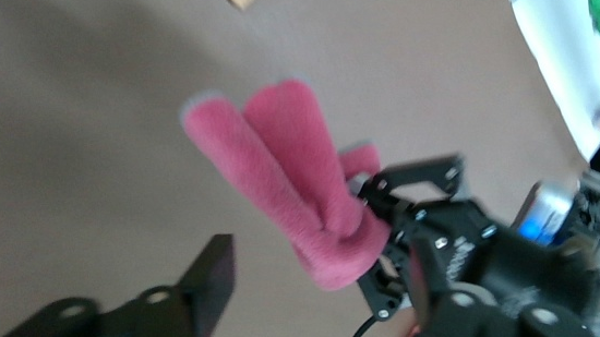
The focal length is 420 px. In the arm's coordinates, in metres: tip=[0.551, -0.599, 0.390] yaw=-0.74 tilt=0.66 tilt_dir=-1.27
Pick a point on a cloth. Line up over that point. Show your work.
Cloth: pixel (289, 172)
Going straight down, the gripper lands at: (264, 201)
Offset right in the picture ~ 0.021 m
Offset up in the picture ~ 0.004 m
Picture right, in the arm's axes = (cos(yaw), sin(yaw)) = (cos(-0.74), sin(-0.74)) = (0.738, -0.674)
Picture up, in the arm's axes = (-sin(yaw), cos(yaw)) = (0.674, 0.738)
Move = offset right * picture right + offset up * picture up = 0.021 * (0.738, -0.674) + 0.004 * (0.674, 0.738) = (0.018, -0.011) m
New position = tip + move = (0.551, -0.599) + (0.018, -0.011) = (0.569, -0.610) m
Length of the move = sqrt(0.018**2 + (-0.011)**2) = 0.021 m
Lined up before moving (within 0.02 m)? 0.021 >= 0.02, so no
